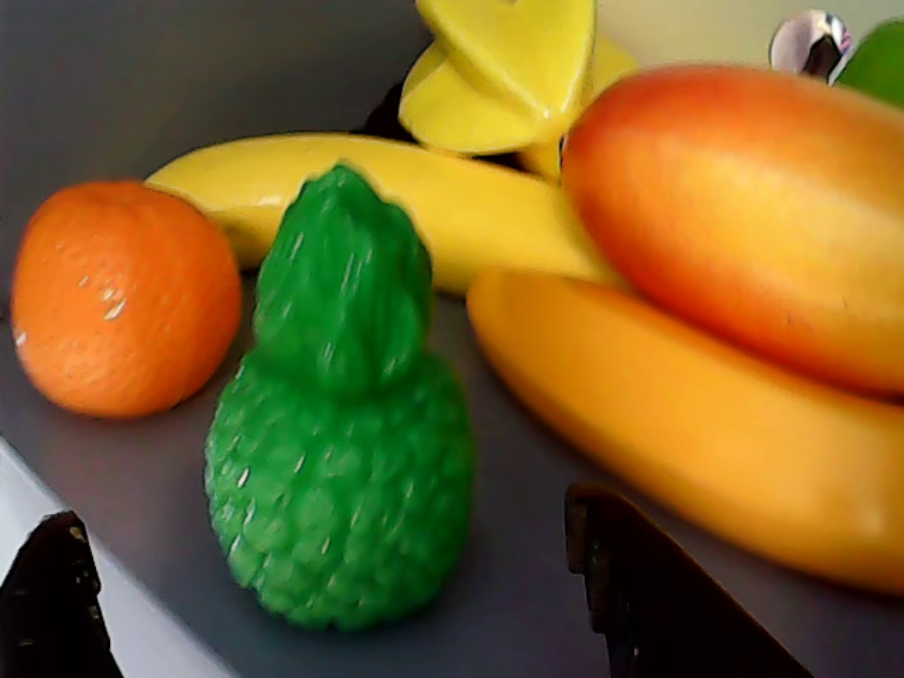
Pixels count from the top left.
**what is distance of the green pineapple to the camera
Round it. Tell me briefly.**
I'd say 12 cm.

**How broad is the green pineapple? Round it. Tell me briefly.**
Something like 3 cm.

